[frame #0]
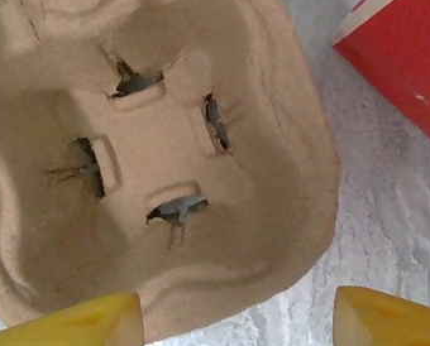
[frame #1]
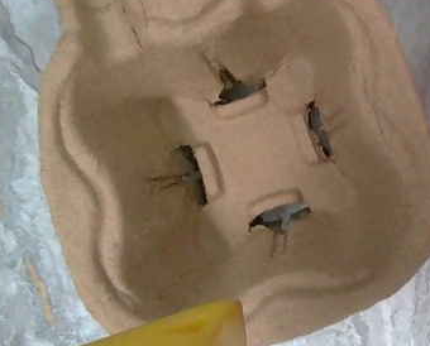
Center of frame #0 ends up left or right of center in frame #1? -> Right.
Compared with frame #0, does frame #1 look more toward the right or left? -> Left.
